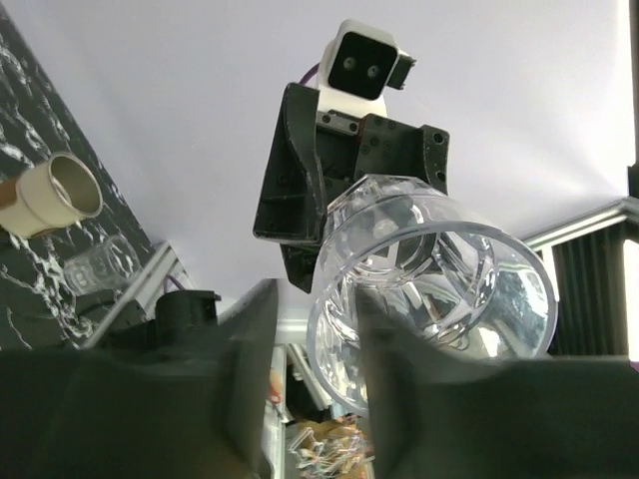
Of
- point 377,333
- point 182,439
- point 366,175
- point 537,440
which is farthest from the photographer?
point 366,175

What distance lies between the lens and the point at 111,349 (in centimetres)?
49.3

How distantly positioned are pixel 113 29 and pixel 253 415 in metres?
0.737

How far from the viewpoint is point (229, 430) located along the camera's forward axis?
0.241 feet

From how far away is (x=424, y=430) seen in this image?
5.7 centimetres

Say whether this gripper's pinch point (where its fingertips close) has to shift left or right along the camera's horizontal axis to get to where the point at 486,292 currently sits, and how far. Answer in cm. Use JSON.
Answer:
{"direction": "right", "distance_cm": 6.6}

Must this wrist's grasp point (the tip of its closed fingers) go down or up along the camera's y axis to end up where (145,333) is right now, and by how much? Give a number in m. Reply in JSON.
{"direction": "down", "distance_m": 0.096}

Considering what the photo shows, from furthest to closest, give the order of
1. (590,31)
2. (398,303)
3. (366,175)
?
1. (590,31)
2. (366,175)
3. (398,303)

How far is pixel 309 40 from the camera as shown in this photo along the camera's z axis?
2.154ft

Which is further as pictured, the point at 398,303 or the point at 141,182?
the point at 141,182

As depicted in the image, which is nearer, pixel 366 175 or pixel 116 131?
pixel 366 175

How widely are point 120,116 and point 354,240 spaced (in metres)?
0.701

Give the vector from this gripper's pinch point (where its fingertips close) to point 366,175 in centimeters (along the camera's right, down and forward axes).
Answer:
(3.2, -6.4, 10.8)

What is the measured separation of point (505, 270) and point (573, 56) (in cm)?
74.6

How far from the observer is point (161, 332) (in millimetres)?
468

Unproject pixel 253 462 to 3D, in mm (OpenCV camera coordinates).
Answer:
(-17, 57, 100)

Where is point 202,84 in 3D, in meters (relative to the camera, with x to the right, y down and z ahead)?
(-0.207, -0.277, 0.675)

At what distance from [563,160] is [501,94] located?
0.196 m

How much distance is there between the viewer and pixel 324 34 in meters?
0.653

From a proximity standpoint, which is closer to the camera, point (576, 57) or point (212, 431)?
point (212, 431)

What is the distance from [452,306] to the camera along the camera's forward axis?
0.525ft

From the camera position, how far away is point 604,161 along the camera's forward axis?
77.4cm

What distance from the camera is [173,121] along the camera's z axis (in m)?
0.696

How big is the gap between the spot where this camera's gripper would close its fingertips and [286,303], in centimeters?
73.1

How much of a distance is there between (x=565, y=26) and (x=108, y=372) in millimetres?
858

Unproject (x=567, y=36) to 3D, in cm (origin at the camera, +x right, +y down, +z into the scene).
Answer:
(43.0, -36.0, 67.0)

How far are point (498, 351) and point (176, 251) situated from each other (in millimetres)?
755
